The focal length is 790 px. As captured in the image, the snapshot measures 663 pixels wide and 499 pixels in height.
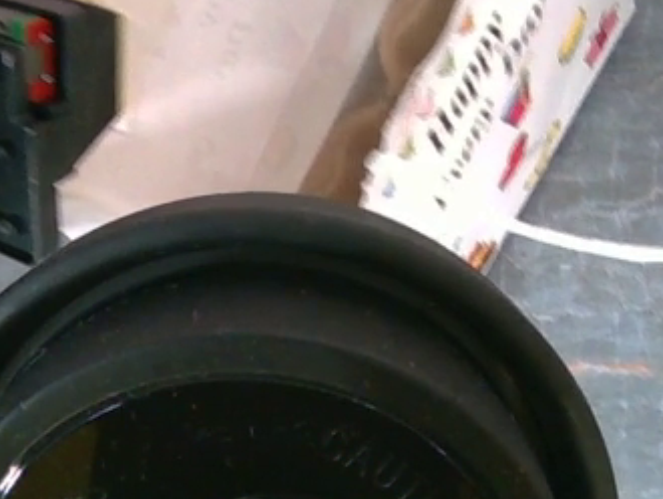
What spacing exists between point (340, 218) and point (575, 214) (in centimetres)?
40.0

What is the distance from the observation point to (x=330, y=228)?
86mm

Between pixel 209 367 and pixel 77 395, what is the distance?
13mm

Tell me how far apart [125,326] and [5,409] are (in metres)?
0.015

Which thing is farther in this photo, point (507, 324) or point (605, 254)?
point (605, 254)

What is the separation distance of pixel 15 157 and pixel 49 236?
0.024 meters

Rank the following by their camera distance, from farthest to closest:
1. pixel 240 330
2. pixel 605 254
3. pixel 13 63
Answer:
1. pixel 605 254
2. pixel 13 63
3. pixel 240 330

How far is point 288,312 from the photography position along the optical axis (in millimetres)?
78

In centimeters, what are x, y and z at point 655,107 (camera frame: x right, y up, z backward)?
(17.8, 7.8, -45.5)

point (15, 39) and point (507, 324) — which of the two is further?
point (15, 39)

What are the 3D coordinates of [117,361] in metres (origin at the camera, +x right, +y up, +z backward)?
(-0.020, -0.011, -0.072)

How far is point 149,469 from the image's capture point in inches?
3.08

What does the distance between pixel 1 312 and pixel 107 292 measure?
0.51 inches

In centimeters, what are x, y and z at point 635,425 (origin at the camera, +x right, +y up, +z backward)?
(16.1, -9.4, -42.7)

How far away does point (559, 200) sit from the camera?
1.533 feet

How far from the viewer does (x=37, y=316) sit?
3.43 inches

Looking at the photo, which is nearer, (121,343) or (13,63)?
(121,343)

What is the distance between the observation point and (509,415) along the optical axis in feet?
0.284

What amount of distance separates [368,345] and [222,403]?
0.016m

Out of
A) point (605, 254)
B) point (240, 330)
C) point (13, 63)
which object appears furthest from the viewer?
point (605, 254)

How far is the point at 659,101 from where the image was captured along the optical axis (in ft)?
1.490

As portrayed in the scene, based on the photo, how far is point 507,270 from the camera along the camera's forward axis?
47.3 cm

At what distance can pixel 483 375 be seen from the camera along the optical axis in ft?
0.292
